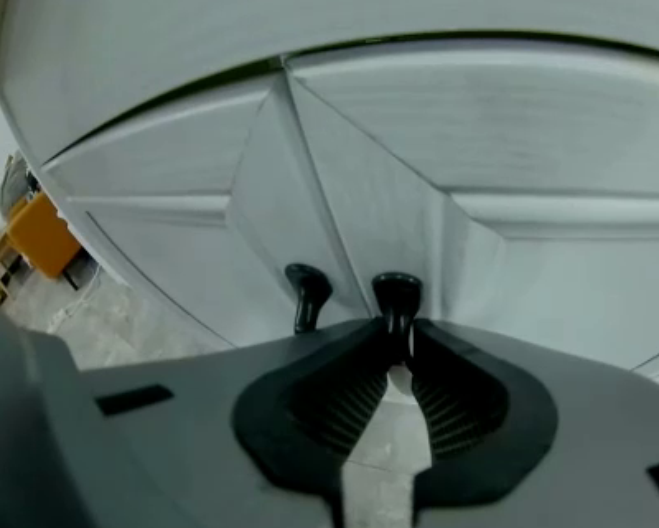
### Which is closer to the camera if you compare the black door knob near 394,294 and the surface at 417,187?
the surface at 417,187

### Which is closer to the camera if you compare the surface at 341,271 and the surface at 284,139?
the surface at 284,139

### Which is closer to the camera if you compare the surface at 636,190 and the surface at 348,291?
the surface at 636,190

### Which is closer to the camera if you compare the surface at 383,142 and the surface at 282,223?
the surface at 383,142

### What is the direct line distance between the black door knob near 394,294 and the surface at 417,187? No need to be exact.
approximately 53 mm

